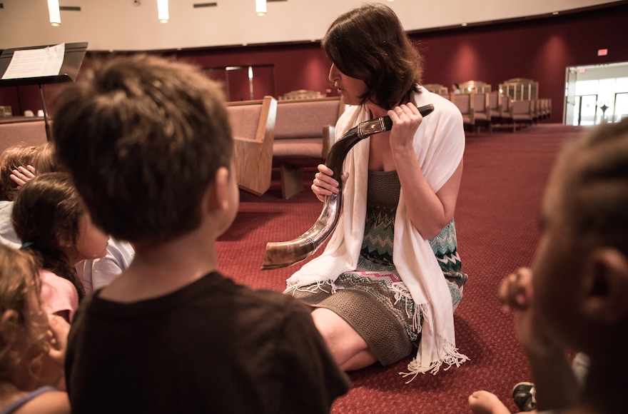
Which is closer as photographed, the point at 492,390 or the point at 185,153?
the point at 185,153

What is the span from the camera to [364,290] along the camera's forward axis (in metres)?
1.41

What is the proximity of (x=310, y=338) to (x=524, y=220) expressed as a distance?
3035 millimetres

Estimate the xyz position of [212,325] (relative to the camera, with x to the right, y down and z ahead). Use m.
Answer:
(-0.12, 0.14, 0.54)

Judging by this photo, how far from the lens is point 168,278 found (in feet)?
1.86

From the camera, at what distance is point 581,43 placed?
42.2 ft

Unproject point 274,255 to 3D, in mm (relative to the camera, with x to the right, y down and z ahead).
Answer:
(-125, 154, 1439)

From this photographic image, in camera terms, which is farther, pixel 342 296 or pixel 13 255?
pixel 342 296

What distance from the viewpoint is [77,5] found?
12.5 meters

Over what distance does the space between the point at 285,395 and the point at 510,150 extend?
25.3 ft

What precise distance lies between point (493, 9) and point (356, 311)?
43.2 ft

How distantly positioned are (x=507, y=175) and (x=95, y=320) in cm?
518

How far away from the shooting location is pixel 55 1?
8945mm

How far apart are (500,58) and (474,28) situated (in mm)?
1196

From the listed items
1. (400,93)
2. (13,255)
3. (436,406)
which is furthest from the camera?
(400,93)

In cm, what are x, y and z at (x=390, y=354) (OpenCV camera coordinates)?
(23, 45, 139)

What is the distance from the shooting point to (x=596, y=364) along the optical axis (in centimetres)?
44

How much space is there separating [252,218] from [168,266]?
309 centimetres

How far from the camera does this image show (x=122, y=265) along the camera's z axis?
59.2 inches

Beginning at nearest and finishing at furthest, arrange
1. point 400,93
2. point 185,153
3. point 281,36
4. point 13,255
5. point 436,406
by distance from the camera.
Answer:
point 185,153
point 13,255
point 436,406
point 400,93
point 281,36

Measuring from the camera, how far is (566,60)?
43.5ft

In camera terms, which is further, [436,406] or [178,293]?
[436,406]

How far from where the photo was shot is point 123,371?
55 cm
